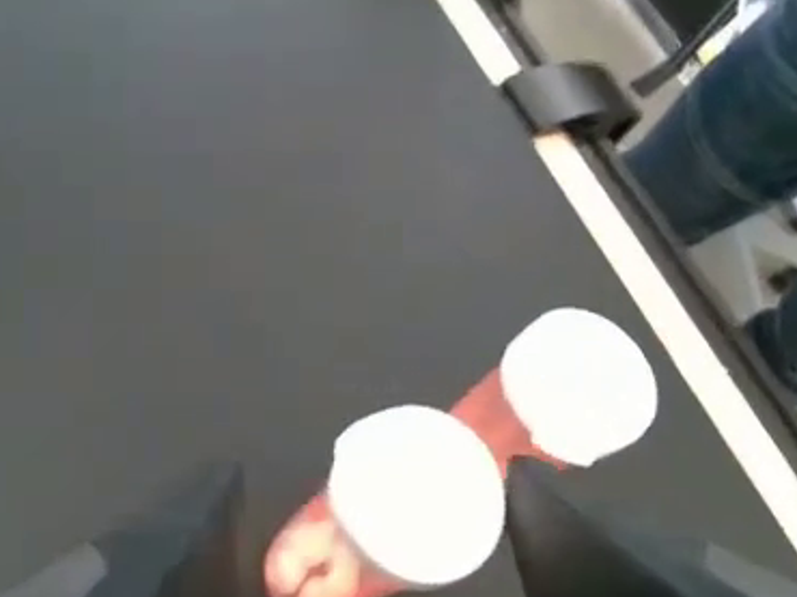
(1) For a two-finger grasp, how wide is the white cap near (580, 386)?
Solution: Maybe 2.5cm.
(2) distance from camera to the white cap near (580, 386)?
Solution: Roughly 11.9cm.
